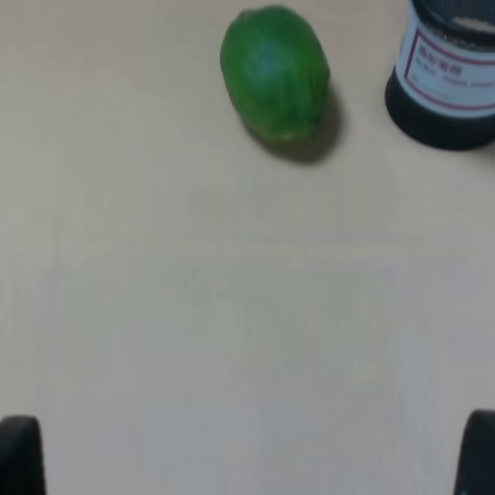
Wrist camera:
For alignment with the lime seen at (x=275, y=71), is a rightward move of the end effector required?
Yes
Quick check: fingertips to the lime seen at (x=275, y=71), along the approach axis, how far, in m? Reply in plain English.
Moving straight along its axis, the tool tip reaches the level of the lime seen at (x=275, y=71) after 0.295 meters.
